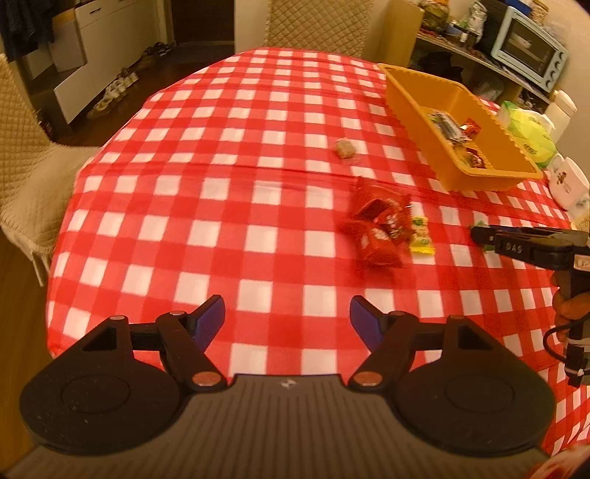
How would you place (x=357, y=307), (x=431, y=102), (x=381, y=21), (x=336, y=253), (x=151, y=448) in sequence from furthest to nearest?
(x=381, y=21) > (x=431, y=102) > (x=336, y=253) > (x=357, y=307) > (x=151, y=448)

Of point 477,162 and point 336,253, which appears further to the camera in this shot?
point 477,162

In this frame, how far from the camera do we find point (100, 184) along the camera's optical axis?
10.90 inches

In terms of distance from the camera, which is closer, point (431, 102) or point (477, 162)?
point (477, 162)

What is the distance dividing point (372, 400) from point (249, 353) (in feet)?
0.546

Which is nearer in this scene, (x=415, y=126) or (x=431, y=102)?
(x=415, y=126)

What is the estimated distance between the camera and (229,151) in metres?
0.324

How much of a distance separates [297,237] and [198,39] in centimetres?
322.0

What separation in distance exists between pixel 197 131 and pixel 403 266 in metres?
0.306

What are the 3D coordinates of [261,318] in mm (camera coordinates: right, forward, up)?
(-22, 218, -70)

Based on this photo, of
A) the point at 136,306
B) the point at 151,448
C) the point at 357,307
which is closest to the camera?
the point at 151,448

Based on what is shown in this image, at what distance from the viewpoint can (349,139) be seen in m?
0.357

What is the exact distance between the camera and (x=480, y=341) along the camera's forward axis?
0.069 m

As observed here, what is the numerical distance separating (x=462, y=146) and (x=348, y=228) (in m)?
0.309

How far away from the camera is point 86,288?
21.2 centimetres

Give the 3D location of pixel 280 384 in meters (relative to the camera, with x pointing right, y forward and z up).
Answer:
(-0.002, 0.059, -0.036)

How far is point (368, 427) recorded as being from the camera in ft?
0.143

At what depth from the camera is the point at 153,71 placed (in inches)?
80.45

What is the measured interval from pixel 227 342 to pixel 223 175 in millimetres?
178

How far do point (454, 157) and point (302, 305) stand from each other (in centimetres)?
23.3

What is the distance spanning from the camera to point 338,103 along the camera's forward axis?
0.410 meters

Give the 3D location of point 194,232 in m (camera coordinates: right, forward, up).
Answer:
(-0.091, 0.256, 0.001)

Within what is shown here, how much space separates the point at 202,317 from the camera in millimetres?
107
